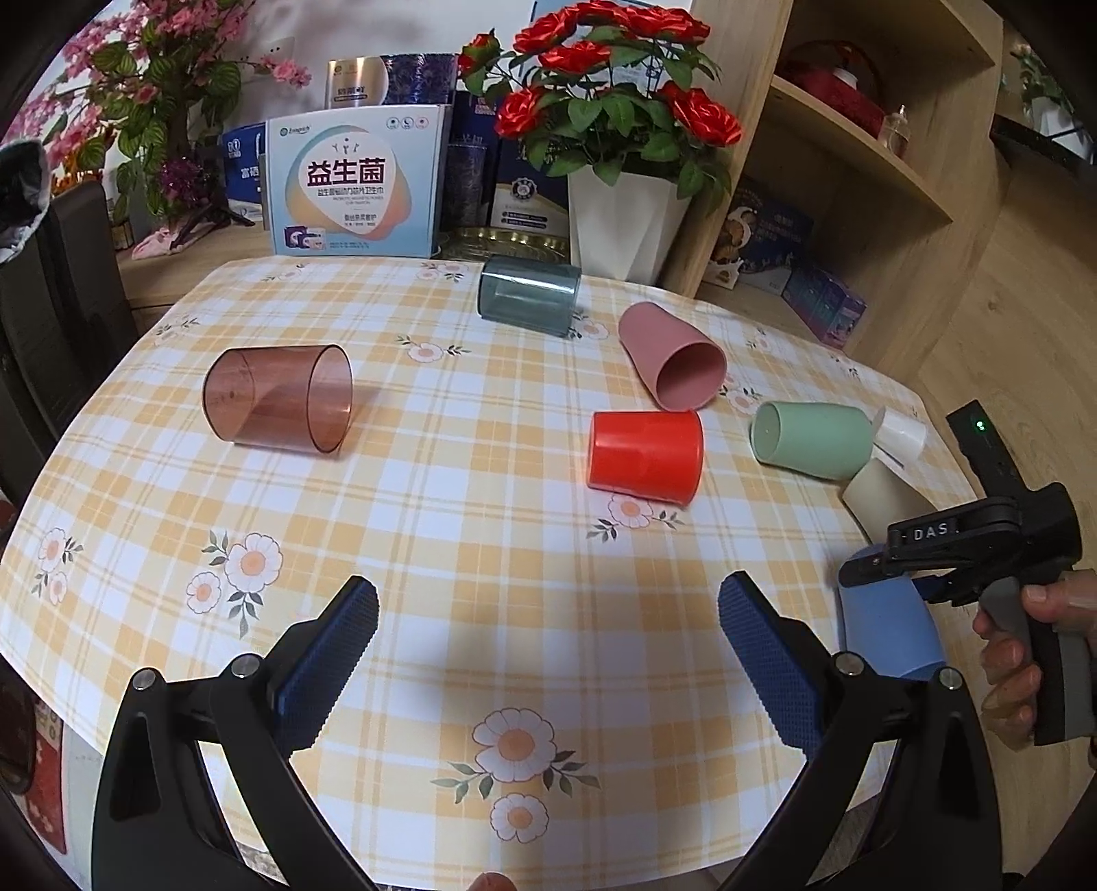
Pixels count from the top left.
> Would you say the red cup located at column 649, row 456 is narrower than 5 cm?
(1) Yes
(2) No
(2) No
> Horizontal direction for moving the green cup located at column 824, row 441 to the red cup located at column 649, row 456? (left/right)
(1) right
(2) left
(2) left
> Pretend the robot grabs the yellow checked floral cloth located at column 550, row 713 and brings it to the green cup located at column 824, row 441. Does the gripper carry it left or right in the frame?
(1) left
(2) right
(2) right
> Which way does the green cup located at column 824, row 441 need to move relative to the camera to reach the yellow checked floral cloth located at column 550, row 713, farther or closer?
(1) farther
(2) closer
(2) closer
